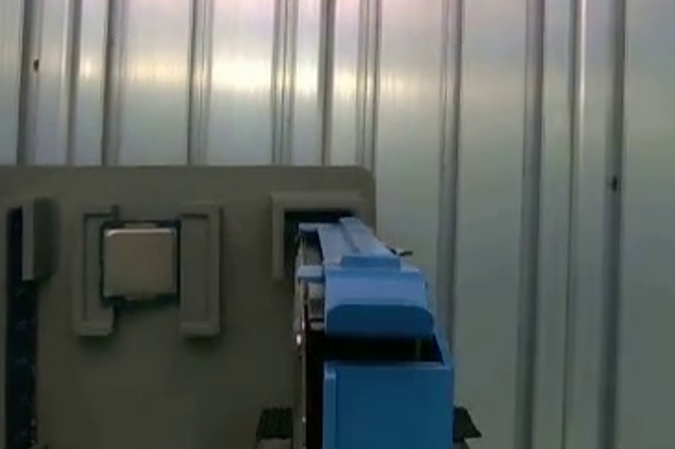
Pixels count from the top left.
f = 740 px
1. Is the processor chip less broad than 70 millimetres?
yep
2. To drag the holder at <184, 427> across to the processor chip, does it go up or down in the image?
up
